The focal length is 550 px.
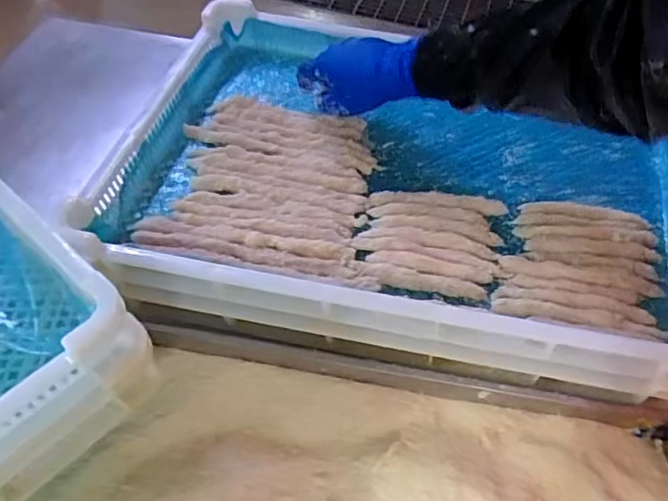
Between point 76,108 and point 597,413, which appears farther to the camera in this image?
point 76,108

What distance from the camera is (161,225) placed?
55.1 cm

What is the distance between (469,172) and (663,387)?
0.28 metres

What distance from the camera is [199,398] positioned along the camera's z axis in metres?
0.55

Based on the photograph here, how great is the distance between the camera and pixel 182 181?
606mm

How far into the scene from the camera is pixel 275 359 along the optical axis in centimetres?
54.8

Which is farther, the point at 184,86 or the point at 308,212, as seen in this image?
the point at 184,86

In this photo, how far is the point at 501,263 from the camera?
50.4cm

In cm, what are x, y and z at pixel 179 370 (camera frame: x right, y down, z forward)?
(-14.5, 11.5, 55.8)

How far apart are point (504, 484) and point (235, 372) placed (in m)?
0.27

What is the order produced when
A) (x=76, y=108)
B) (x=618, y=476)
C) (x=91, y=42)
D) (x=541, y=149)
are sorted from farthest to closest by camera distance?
(x=91, y=42)
(x=76, y=108)
(x=541, y=149)
(x=618, y=476)

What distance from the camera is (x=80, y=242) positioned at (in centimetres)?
49.6

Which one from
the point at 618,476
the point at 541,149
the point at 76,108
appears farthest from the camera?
the point at 76,108

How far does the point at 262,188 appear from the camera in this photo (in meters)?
0.56

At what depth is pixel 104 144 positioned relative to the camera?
0.86 metres

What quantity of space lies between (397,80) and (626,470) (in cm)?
41.6

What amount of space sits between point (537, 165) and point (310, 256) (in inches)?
10.87

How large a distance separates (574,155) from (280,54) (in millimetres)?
395

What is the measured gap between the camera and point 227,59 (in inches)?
28.27

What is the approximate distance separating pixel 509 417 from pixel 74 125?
28.12 inches

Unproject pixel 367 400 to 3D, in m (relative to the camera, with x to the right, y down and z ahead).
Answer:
(0.034, 0.145, 0.530)

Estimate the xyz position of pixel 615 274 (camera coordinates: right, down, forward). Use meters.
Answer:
(0.266, 0.023, 0.482)

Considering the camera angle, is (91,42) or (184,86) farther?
(91,42)
